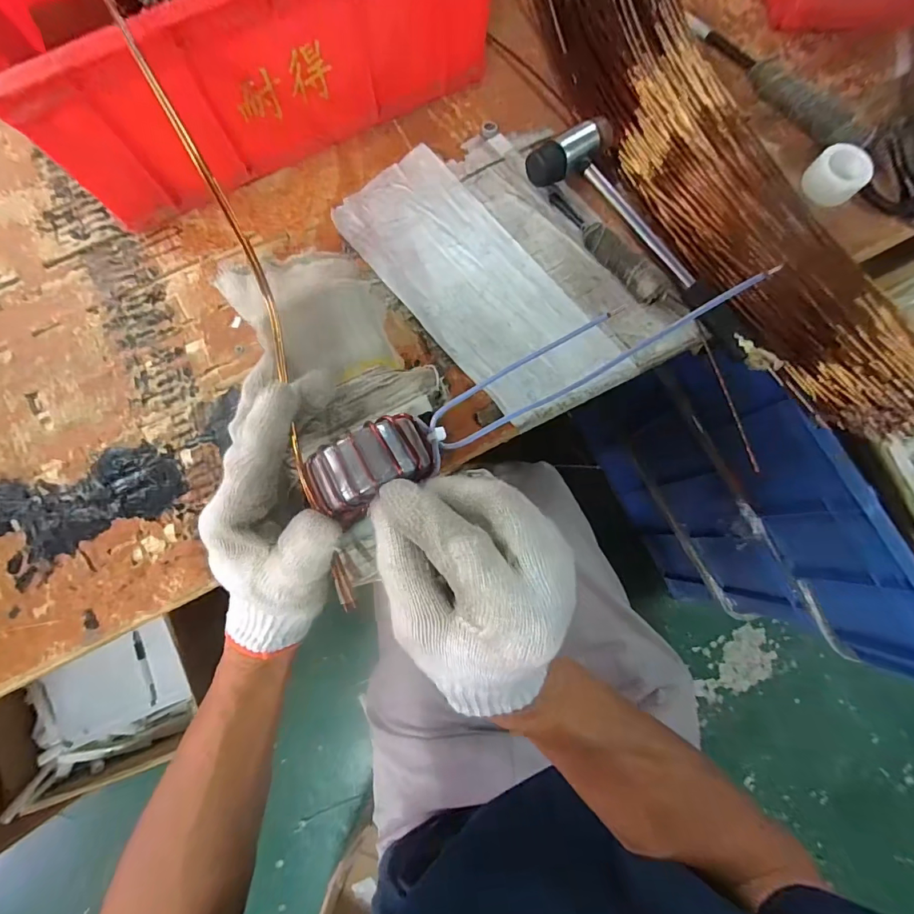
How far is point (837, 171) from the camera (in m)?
0.398
